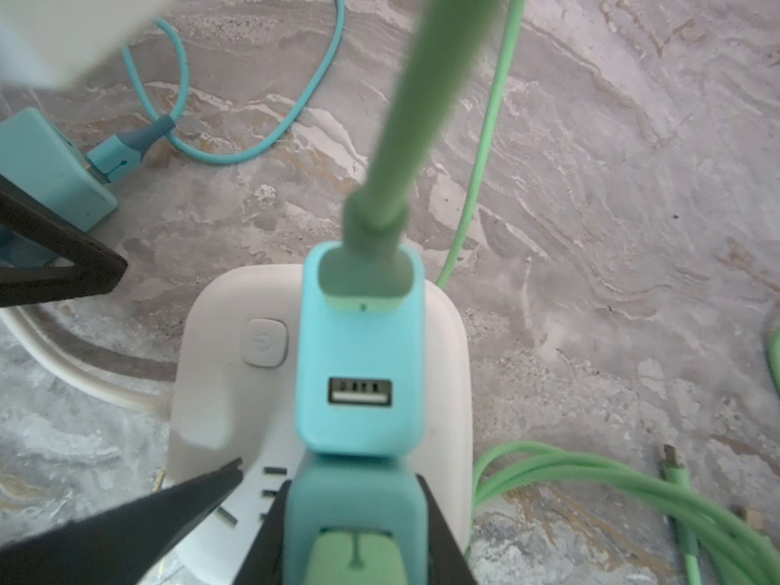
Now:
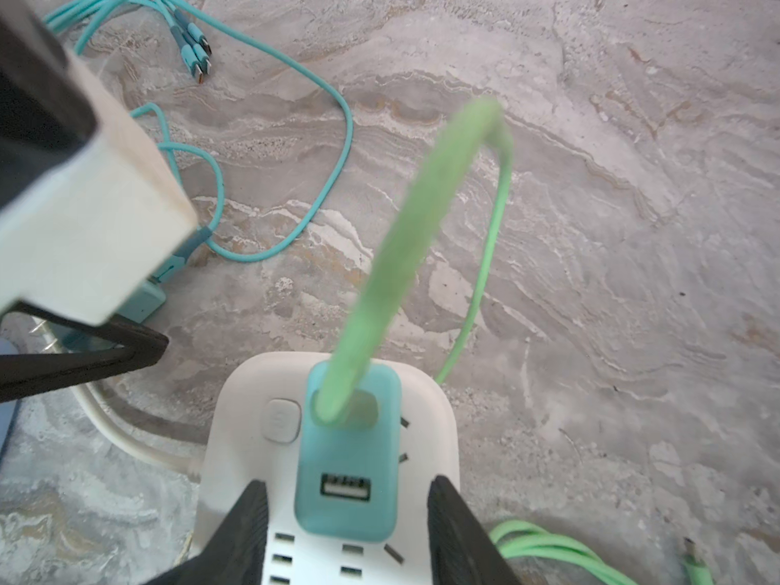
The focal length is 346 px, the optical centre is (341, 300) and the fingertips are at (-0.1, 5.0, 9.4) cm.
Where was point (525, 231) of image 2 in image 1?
[530, 146]
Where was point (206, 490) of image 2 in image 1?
[178, 424]
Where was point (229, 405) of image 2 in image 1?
[200, 328]
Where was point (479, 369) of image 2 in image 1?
[480, 288]
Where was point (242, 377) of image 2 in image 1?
[215, 294]
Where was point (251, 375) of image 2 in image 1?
[227, 291]
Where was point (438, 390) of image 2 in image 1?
[446, 300]
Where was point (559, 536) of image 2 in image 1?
[556, 450]
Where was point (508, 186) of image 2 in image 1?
[506, 82]
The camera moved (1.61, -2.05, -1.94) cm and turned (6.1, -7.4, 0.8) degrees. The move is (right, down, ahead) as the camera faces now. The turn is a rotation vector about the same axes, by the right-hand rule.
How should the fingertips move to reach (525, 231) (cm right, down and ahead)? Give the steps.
In image 1: (530, 146)
Lens distortion: small
Without the rotation = (530, 146) rotated by (-6.1, 7.4, -0.8) degrees = (581, 175)
Shift in x = 581 - 525 = 56 px
Pixels from centre = 581 - 341 = 240 px
Depth = (focal length * move right - pixels from centre * move ahead) / shift = (346 * 1.61 - 240 * (-1.94)) / 56 = (557.06 - (-465.6)) / 56 = 1022.66 / 56 = 18.3 cm
Right of the camera ≈ 9.9 cm
Down from the camera ≈ -3.4 cm
Offset = (right, down, depth) - fingertips = (9.9, -3.4, 18.3) - (-0.1, 5.0, 9.4) = (10.0, -8.4, 8.9) cm
Between the fingers? no
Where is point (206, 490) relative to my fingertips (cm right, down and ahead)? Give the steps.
In image 1: (178, 424)
Lens distortion: small, but non-square pixels can throw off triangulation
Estimated depth ≈ 13.3 cm
Right of the camera ≈ -5.2 cm
Down from the camera ≈ 6.8 cm
Offset = (right, down, depth) - fingertips = (-5.2, 6.8, 13.3) - (-0.1, 5.0, 9.4) = (-5.1, 1.8, 3.9) cm
Between the fingers? no
